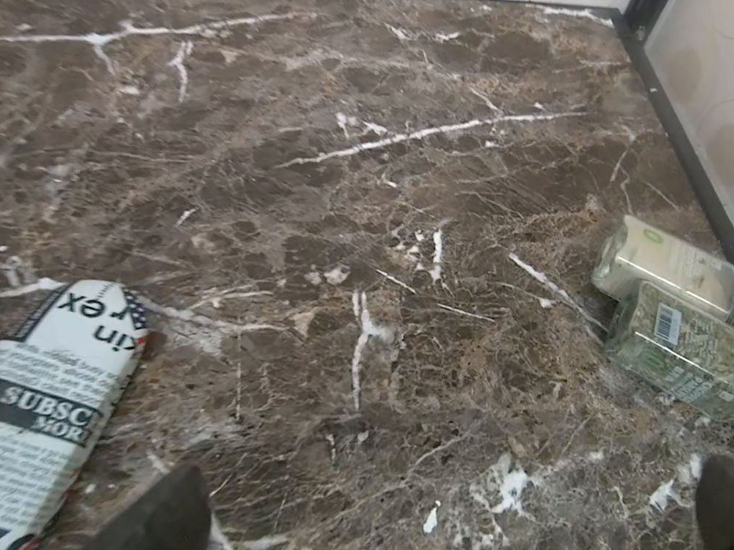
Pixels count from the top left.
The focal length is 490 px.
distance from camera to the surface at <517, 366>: 31.1 centimetres
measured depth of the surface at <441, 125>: 40.5 centimetres
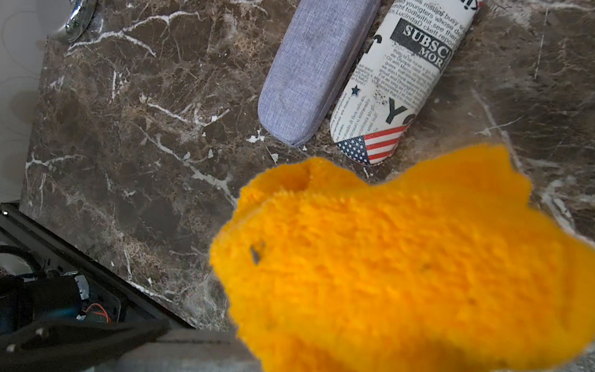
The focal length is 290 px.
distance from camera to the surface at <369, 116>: 23.0 centimetres
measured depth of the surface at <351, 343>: 6.0 centimetres
